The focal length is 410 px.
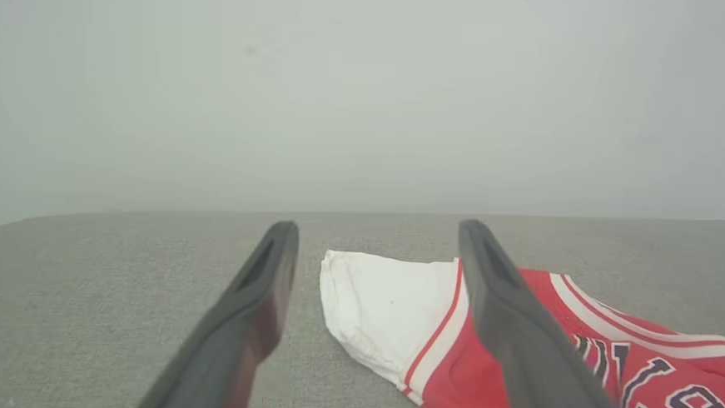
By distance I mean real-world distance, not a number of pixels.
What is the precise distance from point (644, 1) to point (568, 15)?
116mm

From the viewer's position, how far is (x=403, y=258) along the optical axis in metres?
0.392

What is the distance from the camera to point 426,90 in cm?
58.4

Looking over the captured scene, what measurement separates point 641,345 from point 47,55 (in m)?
0.726

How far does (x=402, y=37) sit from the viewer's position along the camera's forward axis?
1.810 ft

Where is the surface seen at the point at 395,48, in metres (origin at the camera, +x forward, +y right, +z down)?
(0.557, 0.045, -0.215)

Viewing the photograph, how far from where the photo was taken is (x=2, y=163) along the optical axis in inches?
23.95

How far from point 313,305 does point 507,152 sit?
0.438 metres

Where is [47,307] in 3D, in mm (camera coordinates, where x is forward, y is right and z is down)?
(322, -242, 80)

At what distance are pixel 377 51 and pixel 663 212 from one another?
0.595 meters

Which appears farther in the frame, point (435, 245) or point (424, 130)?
point (424, 130)

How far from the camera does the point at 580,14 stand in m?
0.547

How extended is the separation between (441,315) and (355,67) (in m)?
0.382

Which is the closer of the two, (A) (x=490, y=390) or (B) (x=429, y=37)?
(A) (x=490, y=390)

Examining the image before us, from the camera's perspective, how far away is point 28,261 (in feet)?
1.254

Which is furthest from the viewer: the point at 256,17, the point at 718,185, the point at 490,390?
the point at 718,185

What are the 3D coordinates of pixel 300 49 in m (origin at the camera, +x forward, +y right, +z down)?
(0.554, -0.084, -0.209)

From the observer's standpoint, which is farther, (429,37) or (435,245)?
(429,37)

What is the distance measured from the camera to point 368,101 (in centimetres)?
58.7

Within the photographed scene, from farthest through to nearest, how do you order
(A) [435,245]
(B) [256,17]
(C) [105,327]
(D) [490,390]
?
(B) [256,17] → (A) [435,245] → (C) [105,327] → (D) [490,390]

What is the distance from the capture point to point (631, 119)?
24.34 inches

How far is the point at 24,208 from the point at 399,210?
0.578 metres

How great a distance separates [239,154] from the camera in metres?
0.615
